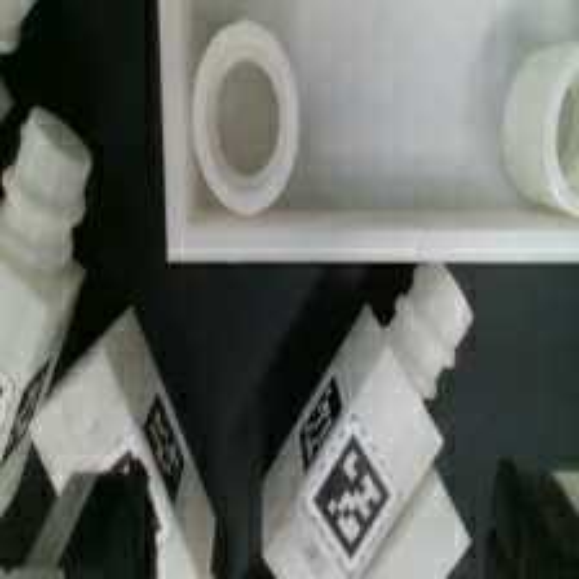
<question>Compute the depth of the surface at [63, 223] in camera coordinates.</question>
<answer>~5 in.</answer>
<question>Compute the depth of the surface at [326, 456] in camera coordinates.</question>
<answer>~6 in.</answer>
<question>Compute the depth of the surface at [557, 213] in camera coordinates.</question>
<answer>~6 in.</answer>
